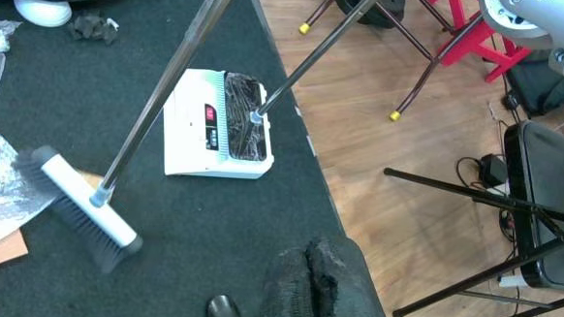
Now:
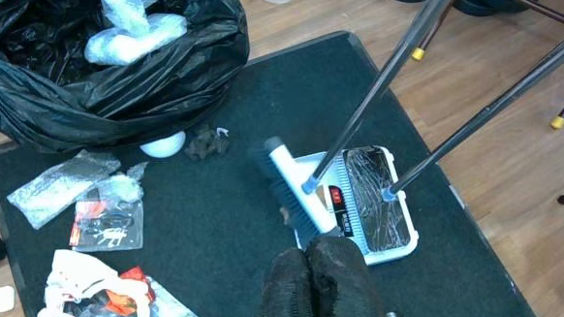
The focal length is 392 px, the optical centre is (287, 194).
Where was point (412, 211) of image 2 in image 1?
[273, 142]
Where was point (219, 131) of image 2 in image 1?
[109, 22]
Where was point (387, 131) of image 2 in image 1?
[265, 76]
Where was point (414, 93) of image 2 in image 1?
[294, 57]
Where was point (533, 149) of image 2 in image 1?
[374, 130]
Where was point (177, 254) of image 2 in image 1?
[35, 118]
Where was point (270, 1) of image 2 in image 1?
out of view
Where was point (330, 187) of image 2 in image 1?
[206, 105]
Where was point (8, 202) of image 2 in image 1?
out of view
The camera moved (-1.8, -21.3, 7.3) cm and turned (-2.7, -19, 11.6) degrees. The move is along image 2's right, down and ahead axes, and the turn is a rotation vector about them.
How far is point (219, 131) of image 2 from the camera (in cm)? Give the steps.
Same point in image 1: (109, 22)
Lens distortion: small
Corrected for the turn = (109, 22) rotated by (2.7, 19, -11.6) degrees = (218, 42)
Parallax in y = 42 - 131 = -89 px
Pixels from centre = 42 - 194 = -152 px
Depth = (focal length · move down - pixels from centre · move ahead) / parallax = (392 · (-21.3) - (-152) · 7.3) / (-89) = (-8349.6 - (-1109.6)) / (-89) = -7240 / (-89) = 81.3 cm
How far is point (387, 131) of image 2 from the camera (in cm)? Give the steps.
Same point in image 1: (265, 76)
Lens distortion: small
Corrected for the turn = (265, 76) rotated by (2.7, 19, -11.6) degrees = (371, 46)
Parallax in y = 46 - 131 = -85 px
Pixels from centre = 46 - 194 = -148 px
Depth = (focal length · move down - pixels from centre · move ahead) / parallax = (392 · (-21.3) - (-148) · 7.3) / (-85) = (-8349.6 - (-1080.4)) / (-85) = -7269.2 / (-85) = 85.5 cm
